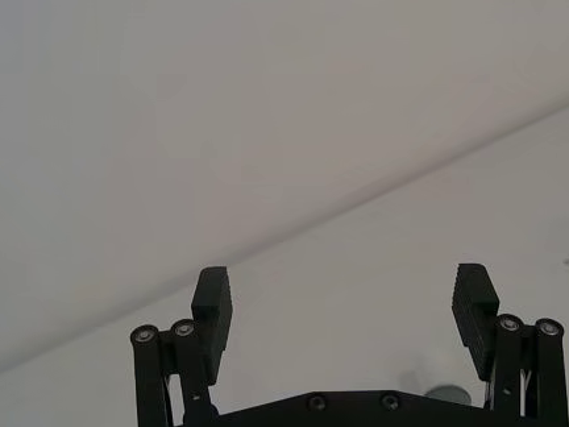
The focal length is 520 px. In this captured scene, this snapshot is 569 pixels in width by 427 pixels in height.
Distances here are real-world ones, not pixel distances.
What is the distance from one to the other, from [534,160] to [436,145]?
0.095 m

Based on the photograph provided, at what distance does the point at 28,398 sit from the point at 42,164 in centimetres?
16.4

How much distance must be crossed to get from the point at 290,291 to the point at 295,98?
0.514 feet

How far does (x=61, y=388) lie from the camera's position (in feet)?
1.223

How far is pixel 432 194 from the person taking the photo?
1.566 ft

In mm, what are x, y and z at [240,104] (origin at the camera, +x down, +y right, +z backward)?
(-85, -34, -410)

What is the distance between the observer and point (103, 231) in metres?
0.409

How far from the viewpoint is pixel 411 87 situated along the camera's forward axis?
0.467m

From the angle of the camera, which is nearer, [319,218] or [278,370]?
[278,370]

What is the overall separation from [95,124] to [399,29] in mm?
256

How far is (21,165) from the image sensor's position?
365mm

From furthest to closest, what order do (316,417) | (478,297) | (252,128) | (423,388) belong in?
(252,128) > (423,388) > (478,297) > (316,417)

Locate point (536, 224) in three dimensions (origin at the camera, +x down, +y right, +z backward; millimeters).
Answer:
(9, 205, -405)

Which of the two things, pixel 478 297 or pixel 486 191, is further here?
pixel 486 191

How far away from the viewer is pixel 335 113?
448 mm

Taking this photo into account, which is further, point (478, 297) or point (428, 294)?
point (428, 294)

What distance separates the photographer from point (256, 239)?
1.527 feet

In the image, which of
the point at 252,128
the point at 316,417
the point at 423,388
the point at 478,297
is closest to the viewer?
the point at 316,417

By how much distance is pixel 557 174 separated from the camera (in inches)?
18.09

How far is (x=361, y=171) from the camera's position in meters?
0.487

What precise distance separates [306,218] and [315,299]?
4.35 inches

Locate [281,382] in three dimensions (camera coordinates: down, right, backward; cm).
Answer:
(10.5, -0.2, -32.2)

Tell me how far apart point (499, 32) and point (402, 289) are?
0.274 meters
